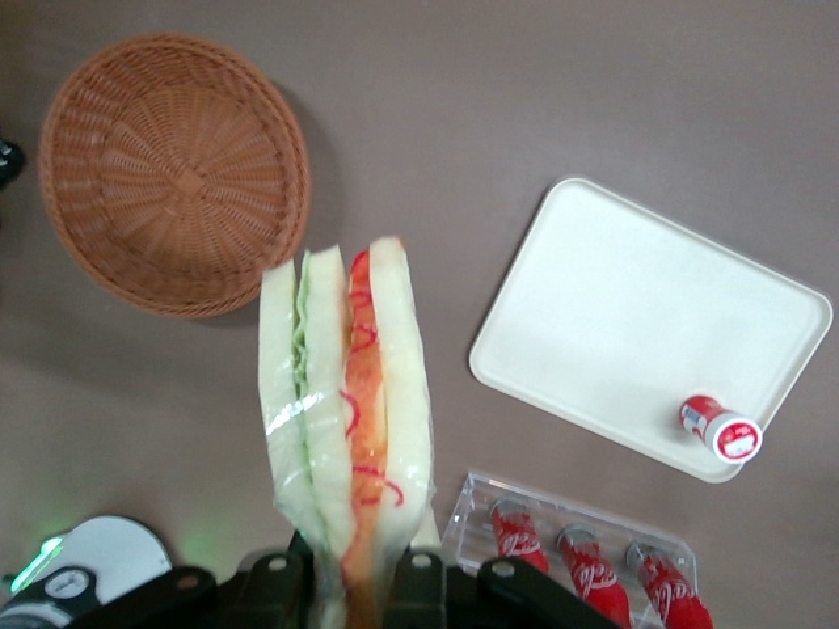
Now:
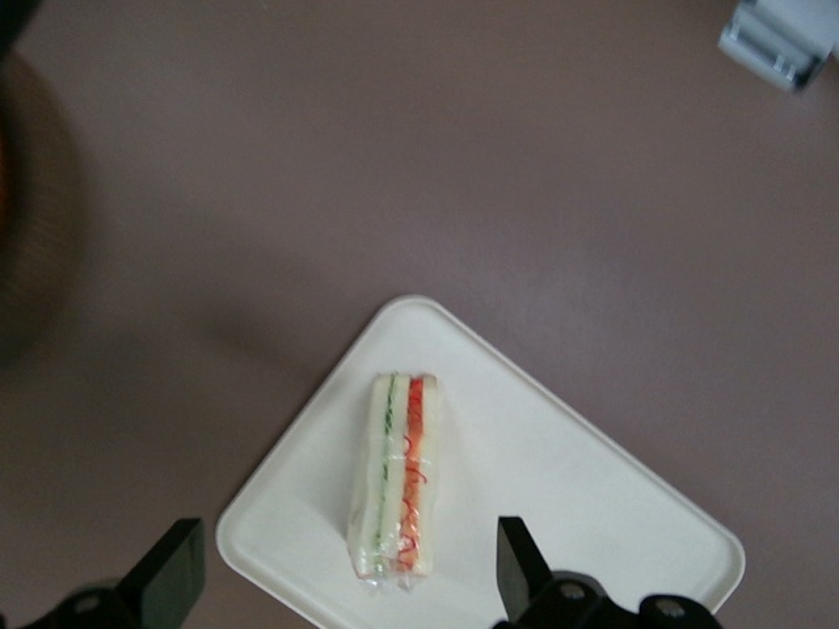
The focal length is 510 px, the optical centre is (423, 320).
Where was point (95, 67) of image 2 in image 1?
[327, 78]
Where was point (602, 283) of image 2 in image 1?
[694, 137]
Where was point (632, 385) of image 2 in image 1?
[728, 204]
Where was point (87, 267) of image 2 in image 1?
[350, 212]
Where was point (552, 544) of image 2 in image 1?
[690, 326]
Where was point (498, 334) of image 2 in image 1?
[627, 191]
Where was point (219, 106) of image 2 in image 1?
[410, 82]
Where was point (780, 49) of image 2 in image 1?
out of view
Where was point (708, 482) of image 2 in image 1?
[795, 260]
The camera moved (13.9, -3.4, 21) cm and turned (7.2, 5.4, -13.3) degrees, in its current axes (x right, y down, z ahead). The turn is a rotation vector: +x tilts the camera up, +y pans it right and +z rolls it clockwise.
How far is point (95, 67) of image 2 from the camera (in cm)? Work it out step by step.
Match in image 1: (327, 78)
Lens distortion: small
With the camera's turn undone = (327, 78) rotated by (-7.2, -5.4, 13.3) degrees = (333, 129)
Parallax in x = 333 - 95 = 238 px
Pixels from centre = 333 - 423 = -90 px
Depth = (focal length · move right - pixels from centre · move ahead) / parallax = (510 · 13.9 - (-90) · 21) / 238 = (7089 - (-1890)) / 238 = 8979 / 238 = 37.7 cm
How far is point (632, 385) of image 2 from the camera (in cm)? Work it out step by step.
Match in image 1: (728, 204)
Lens distortion: small
With the camera's turn undone = (728, 204) rotated by (-7.2, -5.4, 13.3) degrees = (673, 336)
Parallax in y = 336 - 385 = -49 px
Pixels from centre = 336 - 320 = 16 px
Depth = (focal length · move down - pixels from centre · move ahead) / parallax = (510 · (-3.4) - 16 · 21) / (-49) = (-1734 - 336) / (-49) = -2070 / (-49) = 42.2 cm
